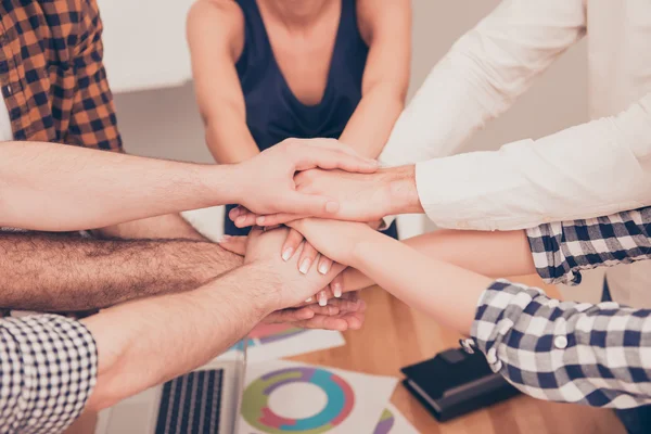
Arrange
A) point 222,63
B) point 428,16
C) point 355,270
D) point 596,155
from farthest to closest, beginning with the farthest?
point 428,16 → point 222,63 → point 355,270 → point 596,155

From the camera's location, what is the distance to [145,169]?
41.9 inches

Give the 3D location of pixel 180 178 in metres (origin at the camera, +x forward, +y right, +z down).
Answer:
(1.07, -0.24, -0.06)

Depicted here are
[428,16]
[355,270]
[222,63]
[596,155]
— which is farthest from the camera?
[428,16]

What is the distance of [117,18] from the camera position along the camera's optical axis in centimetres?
187

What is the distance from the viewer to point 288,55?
1.46 meters

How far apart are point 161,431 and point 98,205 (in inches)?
14.9

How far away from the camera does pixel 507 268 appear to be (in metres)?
1.06

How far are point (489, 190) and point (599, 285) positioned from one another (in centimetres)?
120

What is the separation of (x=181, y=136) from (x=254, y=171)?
3.58 ft

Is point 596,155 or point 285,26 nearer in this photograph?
point 596,155

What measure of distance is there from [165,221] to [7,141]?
35 cm

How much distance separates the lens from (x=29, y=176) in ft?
3.29

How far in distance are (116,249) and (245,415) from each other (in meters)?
0.37

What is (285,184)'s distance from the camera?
1.07m

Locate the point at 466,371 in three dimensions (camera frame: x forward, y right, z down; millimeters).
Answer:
(1189, 255, 281)

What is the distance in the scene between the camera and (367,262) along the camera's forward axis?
37.8 inches

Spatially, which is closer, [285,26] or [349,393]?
[349,393]

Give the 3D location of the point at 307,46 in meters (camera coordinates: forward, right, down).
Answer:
(1.46, -0.04, -0.38)

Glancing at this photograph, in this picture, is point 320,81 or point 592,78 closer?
point 592,78

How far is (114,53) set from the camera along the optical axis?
1.86m

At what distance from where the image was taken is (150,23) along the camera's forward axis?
1.89 metres

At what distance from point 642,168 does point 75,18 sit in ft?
3.29
